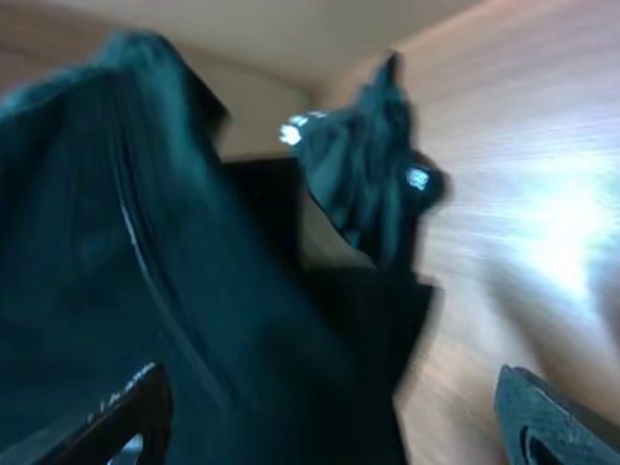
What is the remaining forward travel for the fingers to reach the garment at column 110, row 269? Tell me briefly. 0.081 m in the pointing direction.
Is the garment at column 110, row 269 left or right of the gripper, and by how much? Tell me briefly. Just about 0.099 m left.
